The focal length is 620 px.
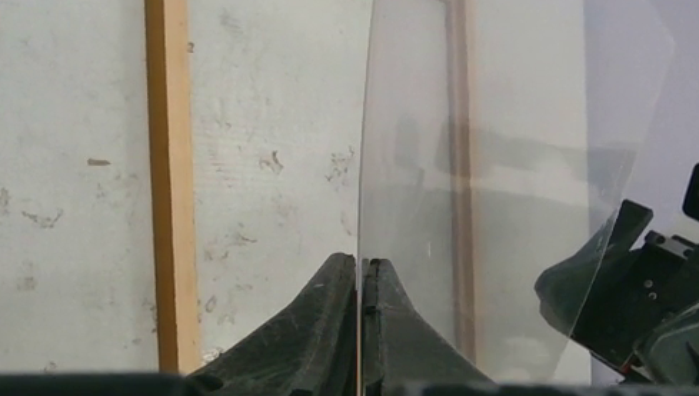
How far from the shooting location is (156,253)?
1.204 feet

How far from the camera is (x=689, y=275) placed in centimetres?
36.2

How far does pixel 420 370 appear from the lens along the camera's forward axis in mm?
79

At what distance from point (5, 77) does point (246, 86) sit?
0.149 metres

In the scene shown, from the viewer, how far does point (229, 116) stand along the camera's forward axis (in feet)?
1.343

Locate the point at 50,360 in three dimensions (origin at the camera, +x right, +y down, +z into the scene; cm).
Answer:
(-15.4, 8.4, 32.7)

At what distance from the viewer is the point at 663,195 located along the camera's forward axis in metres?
0.850

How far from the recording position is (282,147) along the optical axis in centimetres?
44.2

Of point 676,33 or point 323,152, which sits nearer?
point 323,152

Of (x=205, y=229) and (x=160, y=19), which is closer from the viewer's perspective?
(x=160, y=19)

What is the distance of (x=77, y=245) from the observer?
1.104 feet

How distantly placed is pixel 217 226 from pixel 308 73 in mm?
137

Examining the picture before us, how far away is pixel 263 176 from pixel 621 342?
0.834 ft

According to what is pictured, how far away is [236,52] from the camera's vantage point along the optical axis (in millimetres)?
415

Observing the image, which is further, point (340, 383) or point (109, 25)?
point (109, 25)

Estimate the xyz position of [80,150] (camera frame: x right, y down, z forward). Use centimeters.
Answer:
(-14.3, -2.5, 33.8)

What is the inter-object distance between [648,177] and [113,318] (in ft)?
2.511
